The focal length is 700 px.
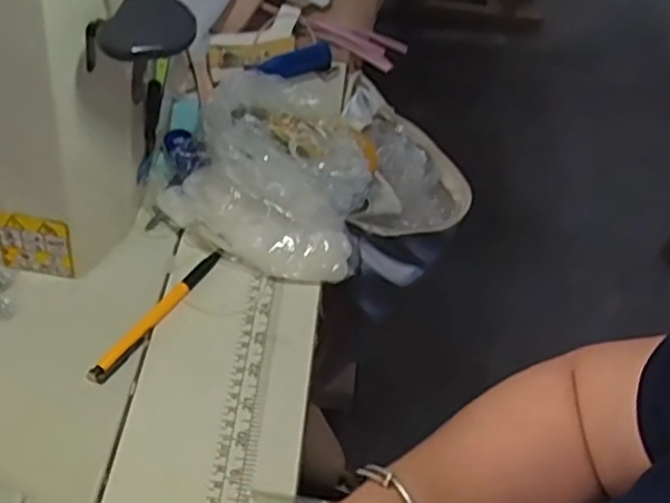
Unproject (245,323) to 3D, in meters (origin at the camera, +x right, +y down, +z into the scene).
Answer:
(-0.064, 0.051, 0.501)

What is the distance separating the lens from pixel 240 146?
0.482 meters

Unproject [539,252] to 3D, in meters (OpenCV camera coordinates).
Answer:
(0.476, 0.001, 1.643)

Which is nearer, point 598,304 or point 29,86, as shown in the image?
point 29,86

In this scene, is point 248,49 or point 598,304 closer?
point 248,49

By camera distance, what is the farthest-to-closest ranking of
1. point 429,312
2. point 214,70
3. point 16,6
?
point 429,312 → point 214,70 → point 16,6

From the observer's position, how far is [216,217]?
53.3 centimetres

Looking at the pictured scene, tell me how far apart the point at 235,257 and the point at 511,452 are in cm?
24.7

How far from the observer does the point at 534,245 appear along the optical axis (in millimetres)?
1655

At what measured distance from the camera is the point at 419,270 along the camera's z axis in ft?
2.201

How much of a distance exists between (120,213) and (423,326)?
1109 mm

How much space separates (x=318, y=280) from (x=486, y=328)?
1134 millimetres

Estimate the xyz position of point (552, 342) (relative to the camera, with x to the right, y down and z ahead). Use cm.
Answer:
(50.4, 21.0, 163.4)

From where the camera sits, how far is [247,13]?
29.38 inches

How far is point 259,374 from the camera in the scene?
479mm

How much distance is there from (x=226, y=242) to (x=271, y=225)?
3.9cm

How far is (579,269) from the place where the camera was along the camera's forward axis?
5.388ft

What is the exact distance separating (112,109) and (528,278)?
1289mm

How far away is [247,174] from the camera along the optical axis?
19.38 inches

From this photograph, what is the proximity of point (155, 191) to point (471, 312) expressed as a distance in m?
1.114

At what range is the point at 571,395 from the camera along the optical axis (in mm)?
407

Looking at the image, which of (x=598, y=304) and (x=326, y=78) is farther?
(x=598, y=304)

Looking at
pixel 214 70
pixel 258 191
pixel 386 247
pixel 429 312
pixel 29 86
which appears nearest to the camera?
pixel 29 86
